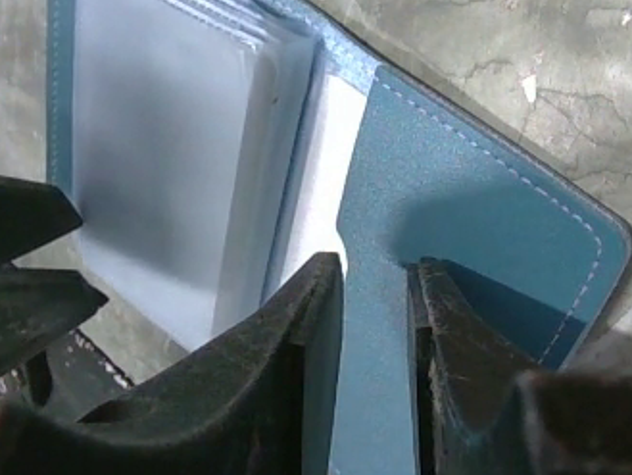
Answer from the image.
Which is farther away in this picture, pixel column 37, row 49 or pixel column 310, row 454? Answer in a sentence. Pixel column 37, row 49 is further away.
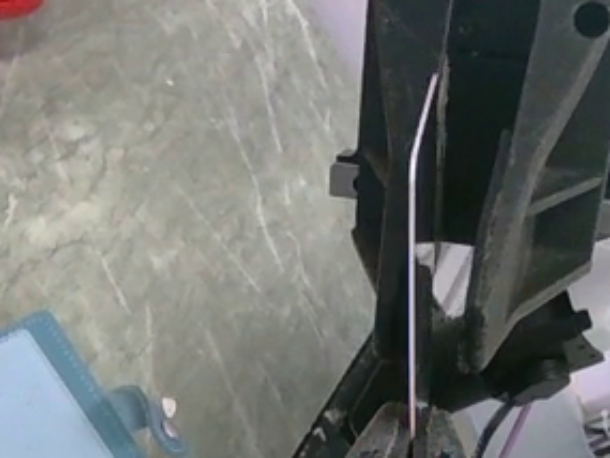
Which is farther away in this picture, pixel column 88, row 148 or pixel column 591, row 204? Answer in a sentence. Pixel column 88, row 148 is further away.
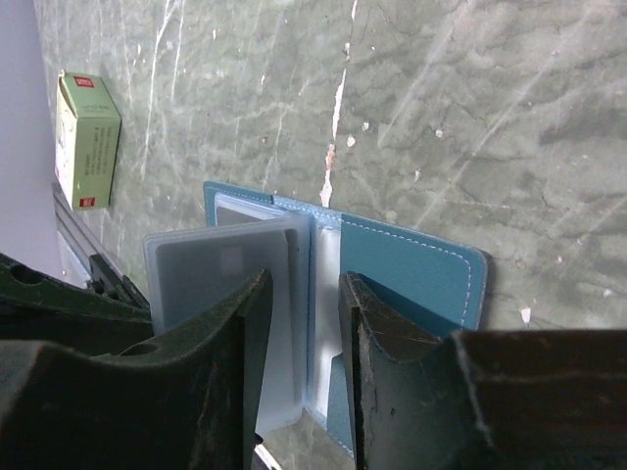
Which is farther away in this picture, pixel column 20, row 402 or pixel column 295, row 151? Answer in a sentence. Pixel column 295, row 151 is further away.
